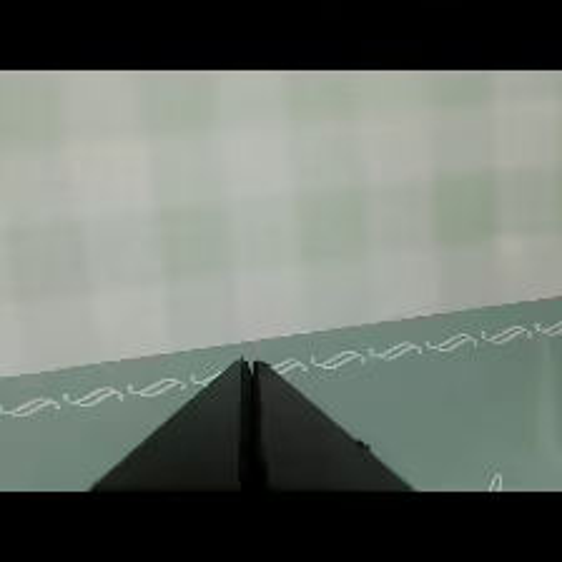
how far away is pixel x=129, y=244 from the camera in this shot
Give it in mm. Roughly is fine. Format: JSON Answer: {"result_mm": 326}
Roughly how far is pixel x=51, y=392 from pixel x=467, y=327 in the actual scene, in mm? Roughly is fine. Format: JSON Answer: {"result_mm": 242}
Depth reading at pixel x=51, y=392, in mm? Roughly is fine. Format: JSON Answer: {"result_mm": 331}
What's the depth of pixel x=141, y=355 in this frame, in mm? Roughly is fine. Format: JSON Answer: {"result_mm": 335}
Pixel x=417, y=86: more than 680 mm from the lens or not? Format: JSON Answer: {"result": false}
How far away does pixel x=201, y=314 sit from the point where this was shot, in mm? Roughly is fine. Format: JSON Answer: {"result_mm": 337}
